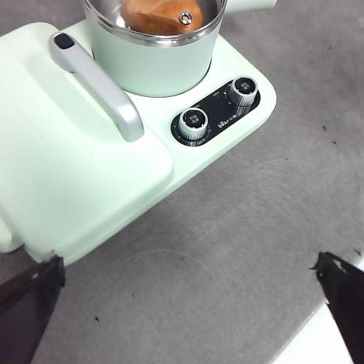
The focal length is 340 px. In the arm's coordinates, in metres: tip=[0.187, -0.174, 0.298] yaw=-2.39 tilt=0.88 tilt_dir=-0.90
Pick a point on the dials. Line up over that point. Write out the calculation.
Dials: at (193, 125)
Going straight down, the gripper lands at: (170, 341)
Error right in the picture ≈ 0.019 m
Error up in the picture ≈ 0.216 m
Picture right, in the arm's axes = (cos(yaw), sin(yaw)) = (cos(-2.39), sin(-2.39)) = (-0.731, -0.683)
Picture up, in the arm's axes = (-sin(yaw), cos(yaw)) = (0.683, -0.731)
Move = error right × picture right + error up × picture up = 0.019 × (-0.731, -0.683) + 0.216 × (0.683, -0.731) = (0.134, -0.171) m
Target = tip + move = (0.187, -0.174) + (0.134, -0.171) = (0.321, -0.345) m
Distance to move = √(0.134² + (-0.171)²) = 0.217 m
Lined up already (within 0.02 m)? 0.217 ≥ 0.02, so no
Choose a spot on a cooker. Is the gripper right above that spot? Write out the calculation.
Cooker: at (43, 152)
Going straight down, the gripper lands at: (170, 341)
Error right in the picture ≈ -0.132 m
Error up in the picture ≈ 0.160 m
Picture right, in the arm's axes = (cos(yaw), sin(yaw)) = (cos(-2.39), sin(-2.39)) = (-0.731, -0.683)
Picture up, in the arm's axes = (-sin(yaw), cos(yaw)) = (0.683, -0.731)
Move = error right × picture right + error up × picture up = -0.132 × (-0.731, -0.683) + 0.160 × (0.683, -0.731) = (0.206, -0.027) m
Target = tip + move = (0.187, -0.174) + (0.206, -0.027) = (0.393, -0.201) m
Distance to move = √(0.206² + (-0.027)²) = 0.208 m
Lined up (within 0.02 m)? 0.208 ≥ 0.02, so no
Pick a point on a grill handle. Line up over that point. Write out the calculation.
Grill handle: at (98, 86)
Going straight down, the gripper lands at: (170, 341)
Error right in the picture ≈ -0.079 m
Error up in the picture ≈ 0.212 m
Picture right, in the arm's axes = (cos(yaw), sin(yaw)) = (cos(-2.39), sin(-2.39)) = (-0.731, -0.683)
Picture up, in the arm's axes = (-sin(yaw), cos(yaw)) = (0.683, -0.731)
Move = error right × picture right + error up × picture up = -0.079 × (-0.731, -0.683) + 0.212 × (0.683, -0.731) = (0.203, -0.101) m
Target = tip + move = (0.187, -0.174) + (0.203, -0.101) = (0.390, -0.275) m
Distance to move = √(0.203² + (-0.101)²) = 0.227 m
Lined up already (within 0.02 m)? 0.227 ≥ 0.02, so no
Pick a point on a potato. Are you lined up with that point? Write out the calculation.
Potato: at (159, 14)
Going straight down, the gripper lands at: (170, 341)
Error right in the picture ≈ -0.024 m
Error up in the picture ≈ 0.306 m
Picture right, in the arm's axes = (cos(yaw), sin(yaw)) = (cos(-2.39), sin(-2.39)) = (-0.731, -0.683)
Picture up, in the arm's axes = (-sin(yaw), cos(yaw)) = (0.683, -0.731)
Move = error right × picture right + error up × picture up = -0.024 × (-0.731, -0.683) + 0.306 × (0.683, -0.731) = (0.227, -0.207) m
Target = tip + move = (0.187, -0.174) + (0.227, -0.207) = (0.414, -0.381) m
Distance to move = √(0.227² + (-0.207)²) = 0.307 m
Lined up (within 0.02 m)? 0.307 ≥ 0.02, so no
